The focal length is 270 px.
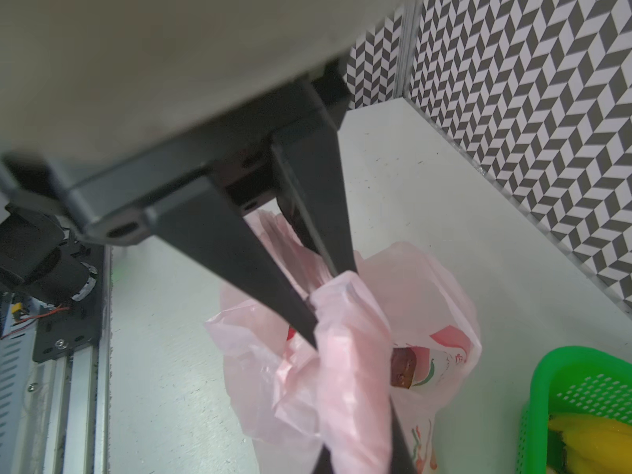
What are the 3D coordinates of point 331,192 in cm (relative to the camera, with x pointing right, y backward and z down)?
(0.6, -9.0, -1.4)

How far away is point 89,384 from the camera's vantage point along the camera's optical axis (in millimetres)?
380

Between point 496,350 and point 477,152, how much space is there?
41.3cm

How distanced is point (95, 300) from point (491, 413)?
0.57 meters

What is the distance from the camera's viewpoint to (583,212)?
387 millimetres

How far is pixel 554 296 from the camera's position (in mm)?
365

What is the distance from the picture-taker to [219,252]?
0.273 feet

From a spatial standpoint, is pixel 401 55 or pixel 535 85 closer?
pixel 535 85

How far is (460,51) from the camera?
1.742 ft

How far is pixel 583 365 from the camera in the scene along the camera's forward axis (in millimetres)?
228

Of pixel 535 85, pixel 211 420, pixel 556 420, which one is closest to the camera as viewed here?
pixel 556 420

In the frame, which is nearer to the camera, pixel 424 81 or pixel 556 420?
pixel 556 420

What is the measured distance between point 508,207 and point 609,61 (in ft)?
0.78

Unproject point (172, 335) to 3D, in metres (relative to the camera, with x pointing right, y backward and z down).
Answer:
(-0.200, -0.405, 0.133)

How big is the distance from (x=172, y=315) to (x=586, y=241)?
0.68 meters

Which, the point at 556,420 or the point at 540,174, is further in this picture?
the point at 540,174

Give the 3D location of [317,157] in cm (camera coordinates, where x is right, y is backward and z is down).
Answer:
(0.2, -8.6, -2.3)

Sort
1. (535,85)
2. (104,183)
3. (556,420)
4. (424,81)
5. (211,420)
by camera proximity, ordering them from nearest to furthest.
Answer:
(104,183) → (556,420) → (211,420) → (535,85) → (424,81)

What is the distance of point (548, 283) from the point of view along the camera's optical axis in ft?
1.24

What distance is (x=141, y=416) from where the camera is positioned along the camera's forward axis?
0.35 meters

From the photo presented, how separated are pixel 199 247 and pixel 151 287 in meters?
0.44

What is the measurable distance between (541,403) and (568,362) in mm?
55

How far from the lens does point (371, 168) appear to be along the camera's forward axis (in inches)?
22.86
